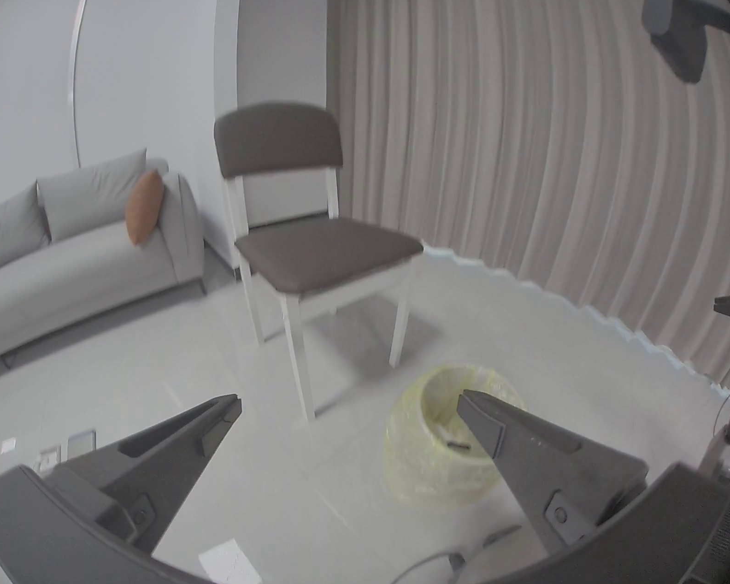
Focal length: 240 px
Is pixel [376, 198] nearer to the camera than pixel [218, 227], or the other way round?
pixel [218, 227]
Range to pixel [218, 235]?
~1.234 m
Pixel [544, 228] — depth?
~1.148 m
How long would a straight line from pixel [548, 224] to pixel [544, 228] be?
~0.034 m
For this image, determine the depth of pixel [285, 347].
~0.843 m
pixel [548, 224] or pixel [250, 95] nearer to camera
pixel [548, 224]
